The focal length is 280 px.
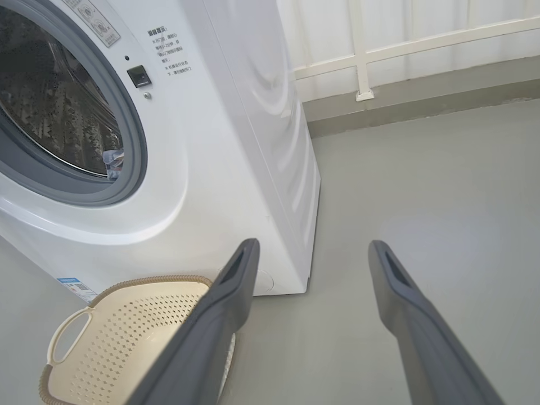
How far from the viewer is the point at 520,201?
1.619 feet

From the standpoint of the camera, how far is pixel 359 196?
0.685 metres

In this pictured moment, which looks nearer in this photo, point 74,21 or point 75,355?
point 74,21

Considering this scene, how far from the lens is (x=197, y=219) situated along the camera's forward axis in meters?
0.433

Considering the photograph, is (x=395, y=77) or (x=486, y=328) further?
(x=395, y=77)

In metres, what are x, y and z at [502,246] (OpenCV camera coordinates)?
(0.419, 0.081, 0.439)

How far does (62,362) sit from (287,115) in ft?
1.881

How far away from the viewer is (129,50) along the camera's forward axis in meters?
0.309

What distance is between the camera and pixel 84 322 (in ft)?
1.744

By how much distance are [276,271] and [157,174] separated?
245mm

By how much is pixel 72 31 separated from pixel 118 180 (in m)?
0.200

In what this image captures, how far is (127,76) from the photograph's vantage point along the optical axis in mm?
331

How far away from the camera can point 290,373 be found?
42.4 centimetres

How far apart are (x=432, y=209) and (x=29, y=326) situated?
1067mm

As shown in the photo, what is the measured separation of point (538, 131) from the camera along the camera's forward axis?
2.048 feet

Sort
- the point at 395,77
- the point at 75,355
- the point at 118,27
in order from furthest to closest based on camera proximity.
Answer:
the point at 395,77 > the point at 75,355 > the point at 118,27

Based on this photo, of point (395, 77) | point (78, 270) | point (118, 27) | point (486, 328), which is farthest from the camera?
point (395, 77)

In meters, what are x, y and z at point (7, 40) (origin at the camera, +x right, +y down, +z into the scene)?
(-0.425, -0.262, 0.469)

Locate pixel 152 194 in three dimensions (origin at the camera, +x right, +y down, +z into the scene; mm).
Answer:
(-179, -12, 447)

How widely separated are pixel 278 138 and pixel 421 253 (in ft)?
1.135

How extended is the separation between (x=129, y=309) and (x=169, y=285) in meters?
0.123

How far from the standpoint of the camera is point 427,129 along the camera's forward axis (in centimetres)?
80.9

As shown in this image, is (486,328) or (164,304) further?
(164,304)
